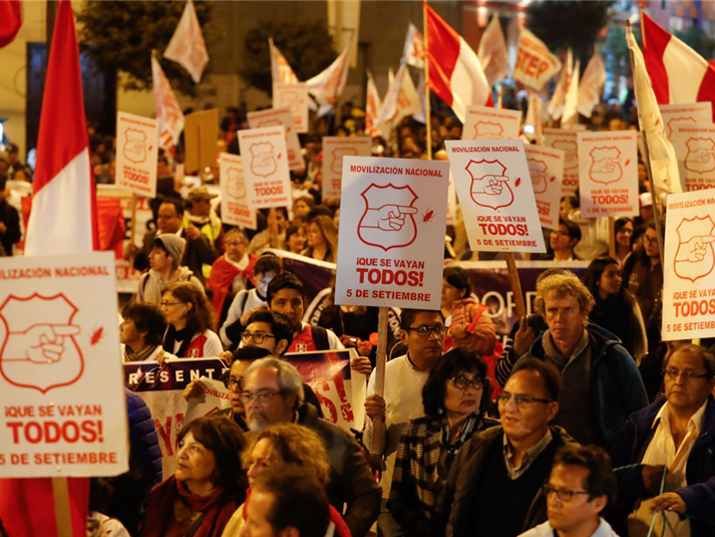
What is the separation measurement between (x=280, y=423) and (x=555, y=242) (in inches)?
220

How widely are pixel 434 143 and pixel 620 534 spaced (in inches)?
638

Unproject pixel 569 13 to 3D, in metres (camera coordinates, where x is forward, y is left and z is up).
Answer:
(44.10, -8.07, 9.71)

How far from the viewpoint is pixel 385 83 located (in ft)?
134

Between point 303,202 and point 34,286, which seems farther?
point 303,202

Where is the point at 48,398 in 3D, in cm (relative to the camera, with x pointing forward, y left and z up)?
(404, 107, -45)

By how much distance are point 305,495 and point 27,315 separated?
1152mm

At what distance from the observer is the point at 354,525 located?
4844mm

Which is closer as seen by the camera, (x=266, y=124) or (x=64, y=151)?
(x=64, y=151)

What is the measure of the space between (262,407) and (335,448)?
37 centimetres

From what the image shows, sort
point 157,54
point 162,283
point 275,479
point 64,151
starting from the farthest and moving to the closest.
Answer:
point 157,54
point 162,283
point 64,151
point 275,479

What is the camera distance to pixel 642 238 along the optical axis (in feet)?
29.9

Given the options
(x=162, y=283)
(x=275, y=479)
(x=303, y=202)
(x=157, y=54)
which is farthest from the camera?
(x=157, y=54)

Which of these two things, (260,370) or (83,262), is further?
(260,370)

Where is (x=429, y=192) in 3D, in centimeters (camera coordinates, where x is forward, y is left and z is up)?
(608, -38, 40)

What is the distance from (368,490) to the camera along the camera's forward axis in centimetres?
494

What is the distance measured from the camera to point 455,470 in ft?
15.9

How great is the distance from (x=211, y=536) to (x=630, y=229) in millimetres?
7078

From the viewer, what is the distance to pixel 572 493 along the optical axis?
4226mm

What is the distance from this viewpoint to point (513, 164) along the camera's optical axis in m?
7.20

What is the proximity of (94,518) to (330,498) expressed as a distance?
0.98 meters

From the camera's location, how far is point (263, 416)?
194 inches

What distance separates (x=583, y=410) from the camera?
5.78 m
